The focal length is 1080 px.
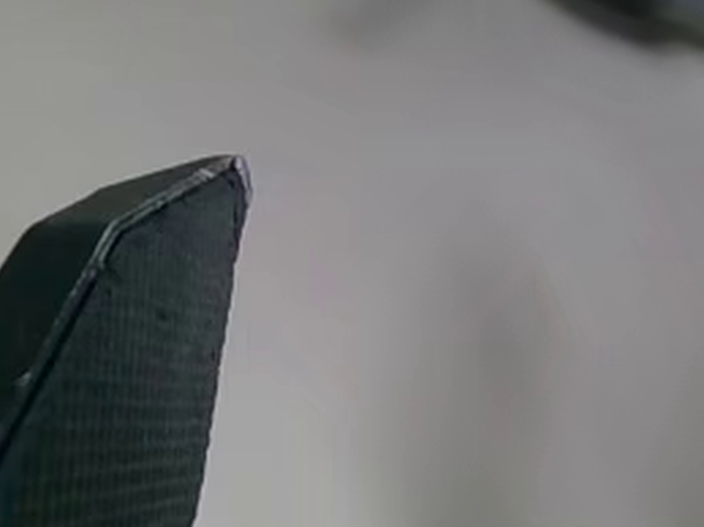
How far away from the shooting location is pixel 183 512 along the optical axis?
0.294 feet

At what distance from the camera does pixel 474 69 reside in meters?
0.228

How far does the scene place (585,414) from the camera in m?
0.183

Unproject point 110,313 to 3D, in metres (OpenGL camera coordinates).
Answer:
(-0.016, -0.003, -0.075)

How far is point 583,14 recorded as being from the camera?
0.237 meters

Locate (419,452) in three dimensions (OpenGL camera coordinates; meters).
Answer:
(0.012, -0.030, -0.180)

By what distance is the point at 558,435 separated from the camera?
0.594 feet

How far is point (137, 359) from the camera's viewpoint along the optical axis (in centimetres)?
8.0

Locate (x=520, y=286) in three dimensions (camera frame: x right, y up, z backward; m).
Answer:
(0.031, -0.004, -0.198)

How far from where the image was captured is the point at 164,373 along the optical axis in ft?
0.277

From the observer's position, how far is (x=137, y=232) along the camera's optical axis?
3.14 inches

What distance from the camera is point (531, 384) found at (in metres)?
0.186

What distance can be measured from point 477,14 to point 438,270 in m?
0.069
